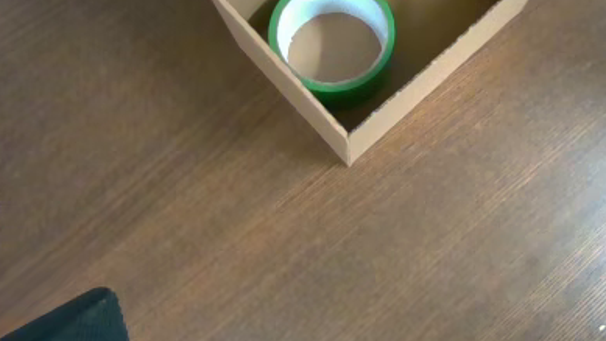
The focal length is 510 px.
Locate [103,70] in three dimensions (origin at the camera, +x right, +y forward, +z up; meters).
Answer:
(-0.157, 0.424, 0.080)

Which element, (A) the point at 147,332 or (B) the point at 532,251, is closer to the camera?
(B) the point at 532,251

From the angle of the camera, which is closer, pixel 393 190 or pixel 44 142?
pixel 393 190

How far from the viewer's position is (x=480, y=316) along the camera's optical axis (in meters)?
0.36

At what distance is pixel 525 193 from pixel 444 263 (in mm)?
83

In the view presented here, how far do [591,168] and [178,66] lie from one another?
0.34 m

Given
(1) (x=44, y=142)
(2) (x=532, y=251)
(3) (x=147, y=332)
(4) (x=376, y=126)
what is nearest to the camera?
(4) (x=376, y=126)

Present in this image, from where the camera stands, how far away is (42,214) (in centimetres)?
41.2

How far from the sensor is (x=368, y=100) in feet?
1.30

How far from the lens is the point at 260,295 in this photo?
38.6 cm

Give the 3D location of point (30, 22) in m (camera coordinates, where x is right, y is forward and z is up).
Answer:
(-0.219, 0.437, 0.121)

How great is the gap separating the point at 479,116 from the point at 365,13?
12.2 centimetres

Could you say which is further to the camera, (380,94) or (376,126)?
(380,94)

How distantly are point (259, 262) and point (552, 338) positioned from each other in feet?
0.73

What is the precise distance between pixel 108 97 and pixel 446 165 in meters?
0.27

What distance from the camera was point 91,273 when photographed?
40.2 centimetres

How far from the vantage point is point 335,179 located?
391 mm

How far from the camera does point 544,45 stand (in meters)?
0.39

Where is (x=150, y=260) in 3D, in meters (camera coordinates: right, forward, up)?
(-0.110, 0.398, -0.066)

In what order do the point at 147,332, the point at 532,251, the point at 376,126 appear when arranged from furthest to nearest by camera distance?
the point at 147,332
the point at 532,251
the point at 376,126

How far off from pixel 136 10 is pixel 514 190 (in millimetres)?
338

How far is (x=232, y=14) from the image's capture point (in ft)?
1.02

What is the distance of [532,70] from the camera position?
1.261 ft
